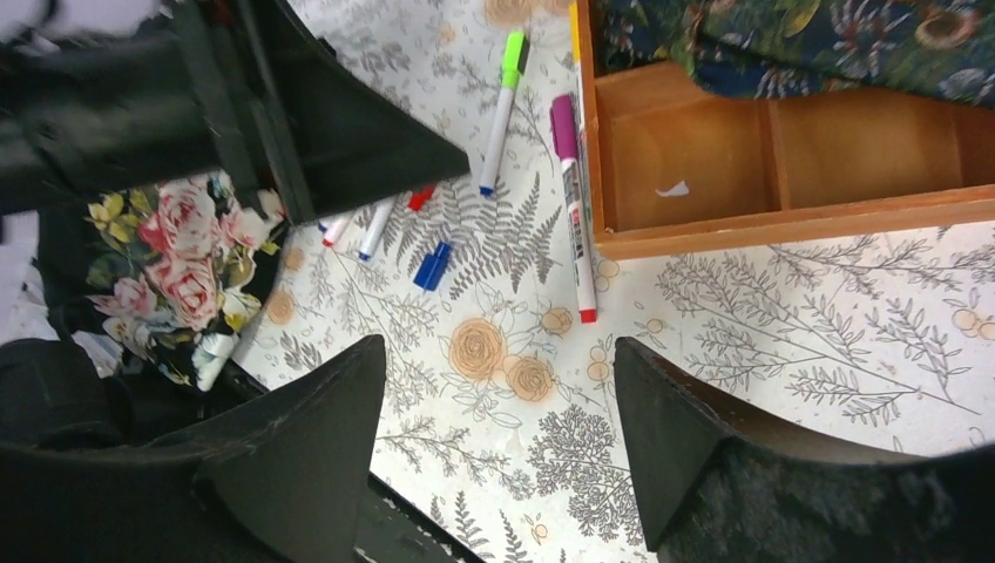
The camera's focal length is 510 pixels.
Nudging the blue cap at (433, 264) sideways with fingers on its left side in the camera's view: toward the gripper or away from the gripper?
Options: away from the gripper | toward the gripper
Answer: toward the gripper
If the wooden compartment tray at (868, 158) had to be moved to sit on the centre marker, should it go left or right?
Options: left | right
Answer: left
Relative to the wooden compartment tray at (868, 158), is the camera's pointing error a rightward one?
Options: no | yes
Answer: no
